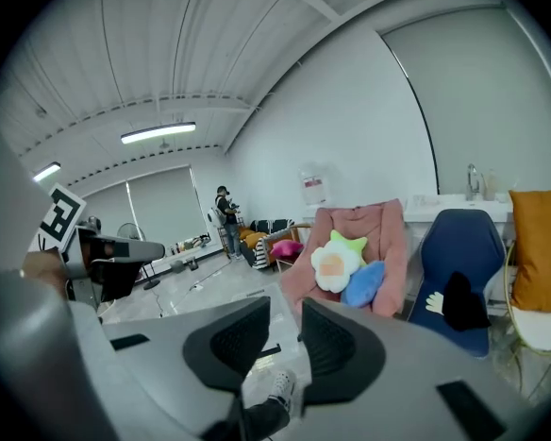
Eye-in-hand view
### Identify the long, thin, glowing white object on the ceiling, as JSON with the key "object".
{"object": "ceiling light"}

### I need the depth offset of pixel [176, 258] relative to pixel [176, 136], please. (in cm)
by 65 cm

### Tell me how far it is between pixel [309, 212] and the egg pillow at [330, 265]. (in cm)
90 cm

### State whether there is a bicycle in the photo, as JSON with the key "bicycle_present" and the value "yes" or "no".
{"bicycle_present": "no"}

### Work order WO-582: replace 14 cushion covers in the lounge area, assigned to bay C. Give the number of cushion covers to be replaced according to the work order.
14 cushion covers

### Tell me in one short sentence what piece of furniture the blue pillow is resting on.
The blue pillow is on the pink chair.

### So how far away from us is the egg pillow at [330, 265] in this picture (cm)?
Approximately 73 cm.

